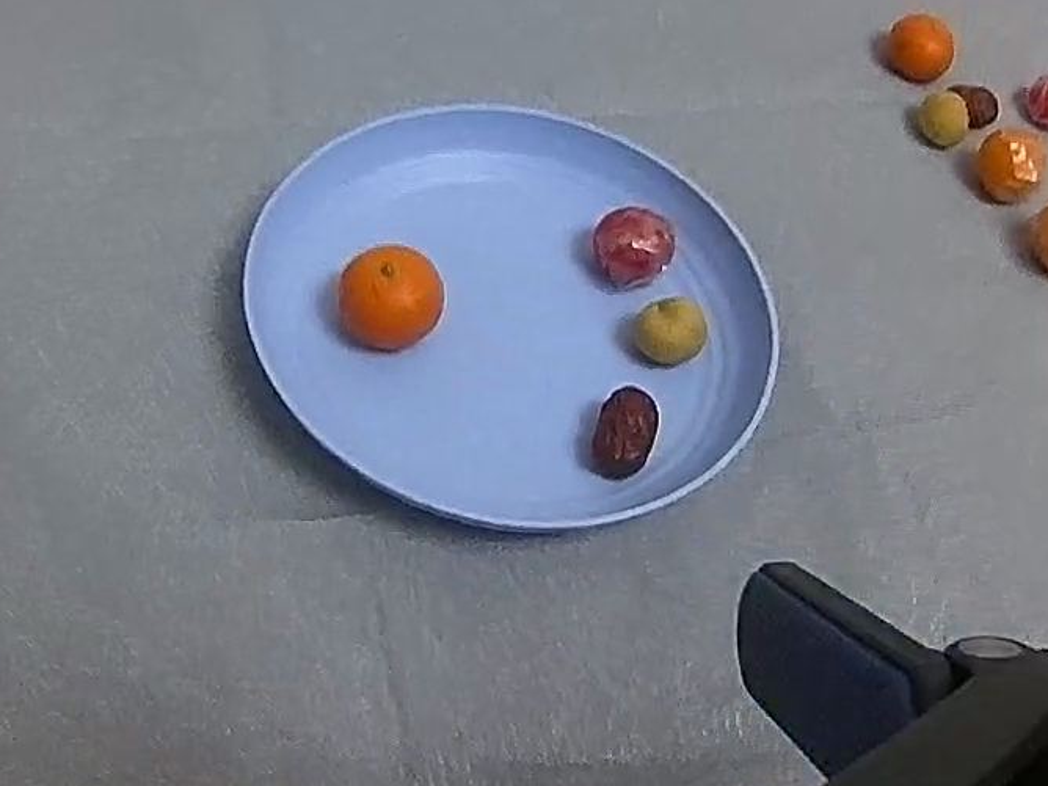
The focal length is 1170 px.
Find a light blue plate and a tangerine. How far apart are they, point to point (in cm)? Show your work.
Light blue plate: at (476, 421), depth: about 40.6 cm
Tangerine: at (388, 286), depth: about 40.9 cm
Difference in the image plane: about 5.6 cm
Depth difference = 40.9 - 40.6 = 0.3 cm
Distance = sqrt(difference in the image plane^2 + depth difference^2) = sqrt(5.6^2 + 0.3^2) = 5.6 cm
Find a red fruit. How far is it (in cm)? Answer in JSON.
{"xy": [633, 243], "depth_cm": 44.3}
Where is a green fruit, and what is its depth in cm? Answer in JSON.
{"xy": [667, 328], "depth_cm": 41.8}
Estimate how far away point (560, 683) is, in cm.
34.9
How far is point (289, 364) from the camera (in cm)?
40.9
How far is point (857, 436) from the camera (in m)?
0.413
